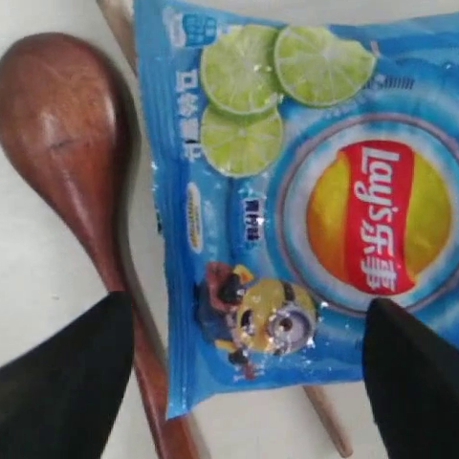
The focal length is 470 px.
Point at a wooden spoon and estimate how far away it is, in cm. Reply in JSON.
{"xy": [58, 109], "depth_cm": 13.7}
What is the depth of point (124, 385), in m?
0.108
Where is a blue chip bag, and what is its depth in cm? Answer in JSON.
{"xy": [343, 166], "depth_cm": 12.8}
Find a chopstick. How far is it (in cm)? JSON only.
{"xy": [118, 16], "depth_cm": 14.7}
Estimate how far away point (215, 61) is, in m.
0.125
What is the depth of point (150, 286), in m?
0.173
